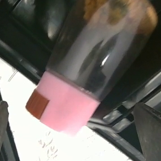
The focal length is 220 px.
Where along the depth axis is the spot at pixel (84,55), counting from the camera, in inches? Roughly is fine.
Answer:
6 inches from the camera.
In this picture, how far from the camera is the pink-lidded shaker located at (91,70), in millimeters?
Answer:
152 millimeters or so.
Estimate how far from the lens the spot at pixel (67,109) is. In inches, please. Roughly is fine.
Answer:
6 inches from the camera.
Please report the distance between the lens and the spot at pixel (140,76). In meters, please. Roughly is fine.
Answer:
0.16 meters.
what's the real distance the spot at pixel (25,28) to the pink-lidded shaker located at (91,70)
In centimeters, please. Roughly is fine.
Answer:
~10 centimeters
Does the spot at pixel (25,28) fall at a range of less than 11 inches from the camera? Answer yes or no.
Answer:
Yes.
